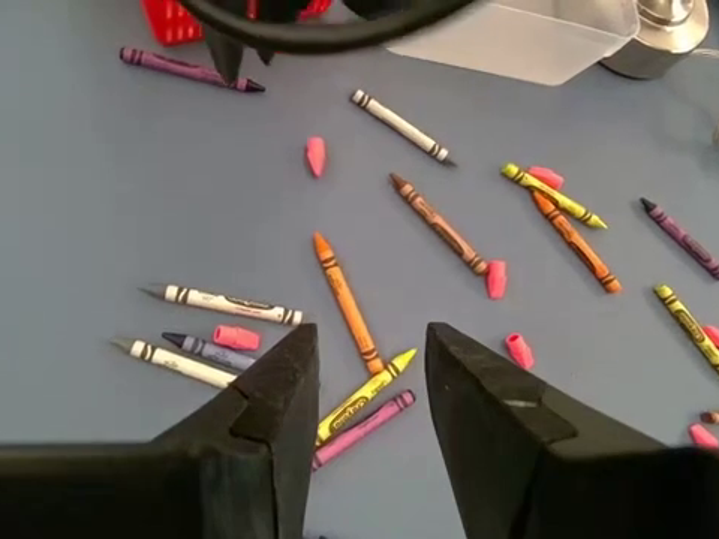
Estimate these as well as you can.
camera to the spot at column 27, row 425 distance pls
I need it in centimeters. approximately 23.0 centimeters
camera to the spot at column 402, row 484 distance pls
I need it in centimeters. approximately 27.9 centimeters
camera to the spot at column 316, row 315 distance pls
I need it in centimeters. approximately 29.2 centimeters
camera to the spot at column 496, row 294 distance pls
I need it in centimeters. approximately 33.1 centimeters
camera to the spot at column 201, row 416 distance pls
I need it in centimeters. approximately 6.4 centimeters
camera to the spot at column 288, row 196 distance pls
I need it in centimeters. approximately 30.7 centimeters
